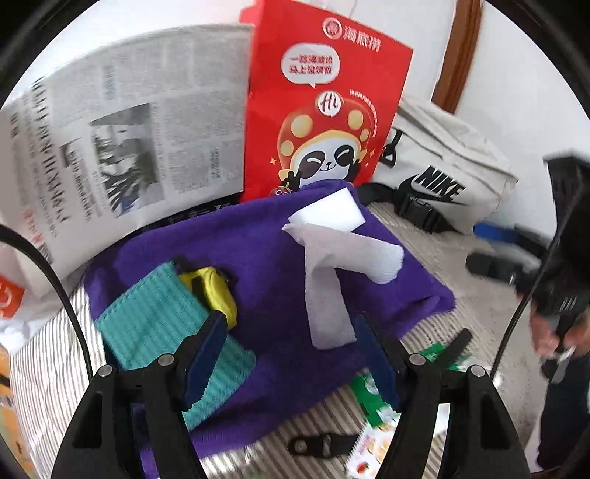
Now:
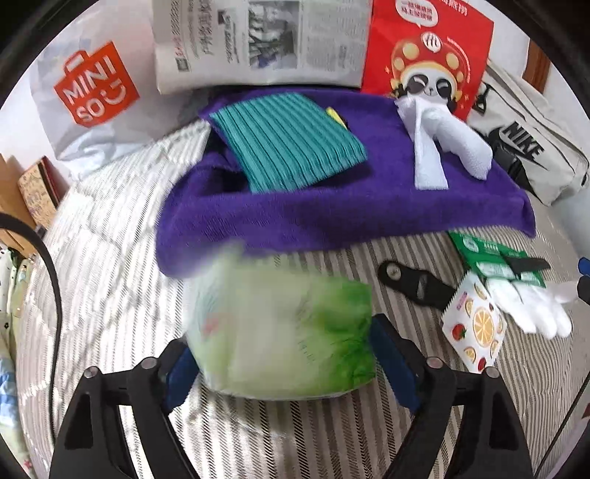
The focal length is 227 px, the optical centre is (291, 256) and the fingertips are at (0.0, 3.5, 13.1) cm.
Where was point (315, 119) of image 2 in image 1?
[191, 330]
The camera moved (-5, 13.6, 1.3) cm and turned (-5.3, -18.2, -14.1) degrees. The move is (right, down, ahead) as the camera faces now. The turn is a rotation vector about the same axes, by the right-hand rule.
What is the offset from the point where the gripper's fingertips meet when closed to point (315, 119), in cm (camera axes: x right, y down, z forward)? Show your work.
In image 1: (191, 330)
Lens distortion: too large to triangulate
Depth ≈ 15.6 cm
Right of the camera ≈ 1.9 cm
Down from the camera ≈ -10.9 cm
From the fingertips = (right, down, depth) - fingertips = (1.9, -10.9, 15.6) - (0.0, 3.5, 13.1) = (1.9, -14.4, 2.5) cm
If I closed now, would that point be between the fingertips? no
